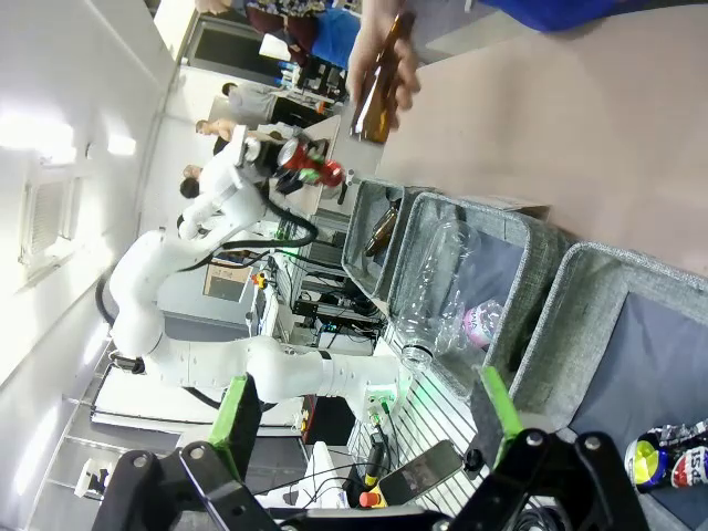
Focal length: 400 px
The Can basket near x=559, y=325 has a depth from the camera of 14.7 in.
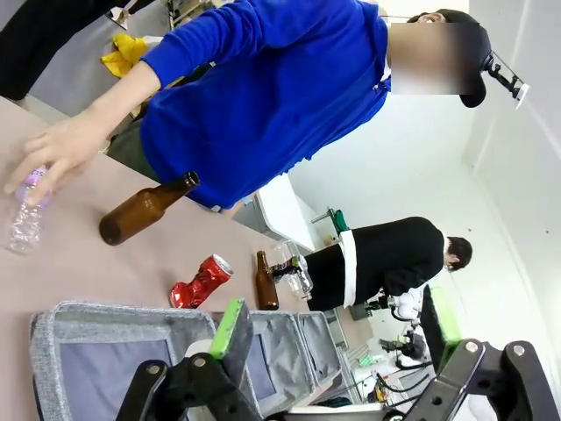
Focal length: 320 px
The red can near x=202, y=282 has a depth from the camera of 20.9 in.
